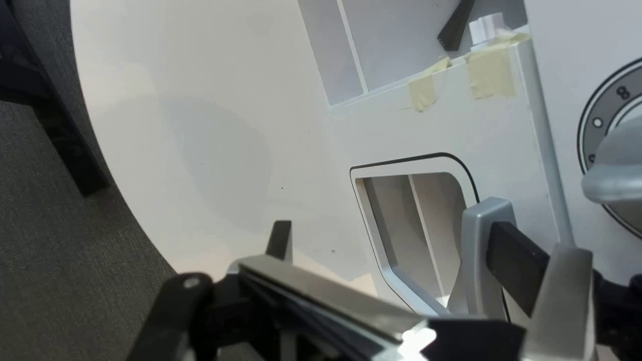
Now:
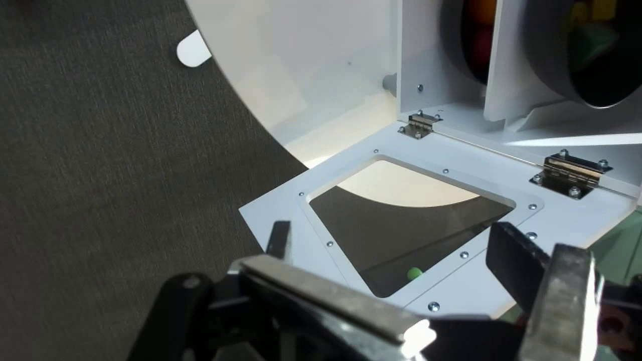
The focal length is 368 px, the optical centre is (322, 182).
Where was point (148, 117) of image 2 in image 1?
hidden
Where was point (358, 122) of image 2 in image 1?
hidden
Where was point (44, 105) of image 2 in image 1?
[124, 281]
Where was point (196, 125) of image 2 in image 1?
hidden
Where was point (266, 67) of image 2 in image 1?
hidden
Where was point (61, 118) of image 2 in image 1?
[137, 289]
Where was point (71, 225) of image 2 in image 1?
out of view
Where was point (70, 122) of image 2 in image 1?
[145, 290]
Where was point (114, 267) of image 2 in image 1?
out of view
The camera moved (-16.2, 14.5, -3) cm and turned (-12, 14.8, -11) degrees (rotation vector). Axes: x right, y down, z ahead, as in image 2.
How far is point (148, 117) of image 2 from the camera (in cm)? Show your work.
In image 1: hidden, so can't triangulate
Depth by eye ≈ 112.3 cm
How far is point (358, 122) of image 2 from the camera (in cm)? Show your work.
In image 1: hidden, so can't triangulate
Depth by eye ≈ 56.2 cm
